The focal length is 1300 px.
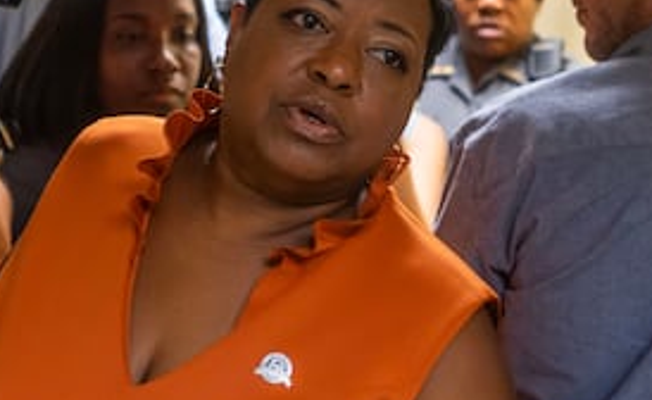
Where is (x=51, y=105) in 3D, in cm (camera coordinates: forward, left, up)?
(178, 38, 13)

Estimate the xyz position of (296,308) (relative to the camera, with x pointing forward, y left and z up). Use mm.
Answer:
(1050, 24, -87)

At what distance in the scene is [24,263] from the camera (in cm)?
117

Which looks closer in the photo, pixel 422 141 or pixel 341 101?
pixel 341 101

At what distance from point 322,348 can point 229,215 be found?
0.61ft

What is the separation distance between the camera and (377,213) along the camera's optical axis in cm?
111

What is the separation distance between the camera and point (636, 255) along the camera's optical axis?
4.16 feet

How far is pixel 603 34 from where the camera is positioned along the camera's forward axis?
1391mm

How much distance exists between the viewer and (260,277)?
1.10m

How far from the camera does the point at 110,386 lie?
41.0 inches

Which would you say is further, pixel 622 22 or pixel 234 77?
pixel 622 22

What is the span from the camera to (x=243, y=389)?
101cm

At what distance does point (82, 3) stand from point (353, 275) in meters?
0.88

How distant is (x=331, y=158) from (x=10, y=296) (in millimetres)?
318

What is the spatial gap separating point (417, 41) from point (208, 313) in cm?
29

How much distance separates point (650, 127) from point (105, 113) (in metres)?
0.80

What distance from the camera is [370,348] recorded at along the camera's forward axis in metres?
1.01

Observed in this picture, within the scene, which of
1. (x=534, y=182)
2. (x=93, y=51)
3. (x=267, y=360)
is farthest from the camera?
(x=93, y=51)

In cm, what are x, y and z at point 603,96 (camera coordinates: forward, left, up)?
(129, -27, 10)

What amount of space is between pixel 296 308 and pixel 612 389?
397 mm

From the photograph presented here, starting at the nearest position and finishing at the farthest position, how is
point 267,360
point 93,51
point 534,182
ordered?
point 267,360
point 534,182
point 93,51

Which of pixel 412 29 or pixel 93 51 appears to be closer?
pixel 412 29

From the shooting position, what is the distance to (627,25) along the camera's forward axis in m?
1.37
